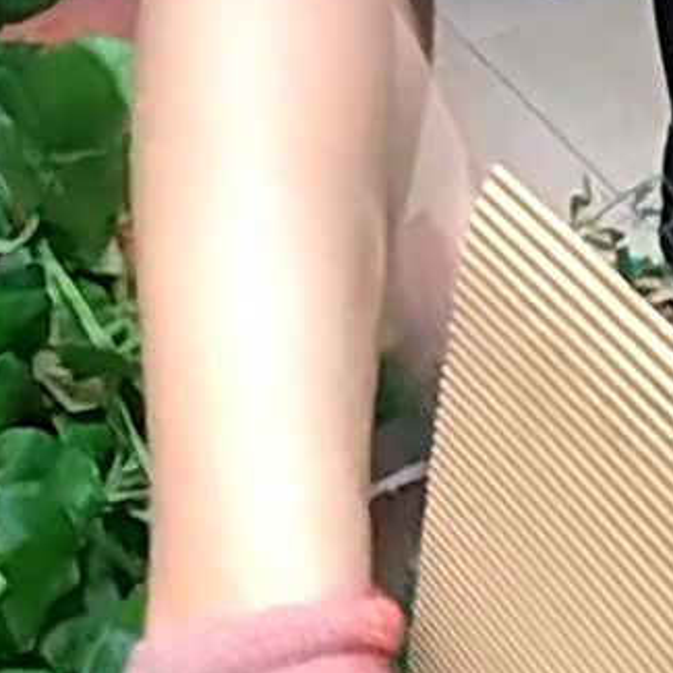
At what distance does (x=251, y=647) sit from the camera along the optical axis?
309 millimetres

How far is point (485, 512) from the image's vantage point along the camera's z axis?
0.959 ft

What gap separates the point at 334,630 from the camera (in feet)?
1.024

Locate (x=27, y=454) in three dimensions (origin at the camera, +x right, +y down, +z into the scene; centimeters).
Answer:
(-10.7, 4.1, 52.0)

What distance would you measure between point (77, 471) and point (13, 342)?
9.8 centimetres

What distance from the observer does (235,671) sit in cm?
31.1

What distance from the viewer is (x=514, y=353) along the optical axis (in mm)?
271

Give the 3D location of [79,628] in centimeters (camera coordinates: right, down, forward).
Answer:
(-7.9, 8.9, 46.4)

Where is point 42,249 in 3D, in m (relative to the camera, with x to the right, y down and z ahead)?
(-0.124, -0.037, 0.624)

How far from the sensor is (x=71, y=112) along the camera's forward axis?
55.7 cm

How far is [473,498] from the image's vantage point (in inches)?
11.59

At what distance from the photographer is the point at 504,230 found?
10.38 inches

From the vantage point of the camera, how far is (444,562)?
0.309 meters
